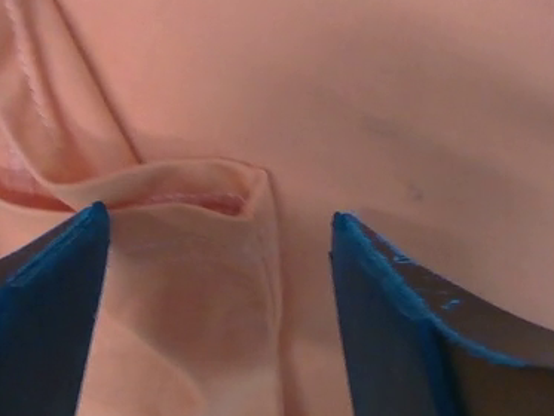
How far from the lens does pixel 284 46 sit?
0.543 feet

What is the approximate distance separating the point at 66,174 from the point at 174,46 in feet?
0.165

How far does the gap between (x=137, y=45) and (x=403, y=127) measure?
0.267 ft

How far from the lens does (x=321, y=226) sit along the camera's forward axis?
178 millimetres

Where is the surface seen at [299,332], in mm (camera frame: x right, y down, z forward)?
(7, 38, 186)

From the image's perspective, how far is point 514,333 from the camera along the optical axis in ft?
0.258

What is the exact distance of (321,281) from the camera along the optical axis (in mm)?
182

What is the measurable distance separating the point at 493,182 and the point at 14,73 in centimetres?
14.6

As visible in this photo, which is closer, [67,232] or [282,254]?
[67,232]

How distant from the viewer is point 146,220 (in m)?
0.170

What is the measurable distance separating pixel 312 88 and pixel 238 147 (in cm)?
2.8

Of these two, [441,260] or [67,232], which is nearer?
[67,232]

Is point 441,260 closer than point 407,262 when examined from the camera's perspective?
No

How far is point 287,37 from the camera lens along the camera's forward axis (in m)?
0.165

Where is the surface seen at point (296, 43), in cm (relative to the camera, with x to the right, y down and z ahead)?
(0.6, -4.7, 16.5)

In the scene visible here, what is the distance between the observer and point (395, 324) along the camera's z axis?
0.302ft

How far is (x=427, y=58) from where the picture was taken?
167mm

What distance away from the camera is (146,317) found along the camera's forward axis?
180mm

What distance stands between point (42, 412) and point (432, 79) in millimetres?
131

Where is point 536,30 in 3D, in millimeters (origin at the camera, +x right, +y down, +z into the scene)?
(74, -51, 165)

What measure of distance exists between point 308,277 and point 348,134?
0.045 metres
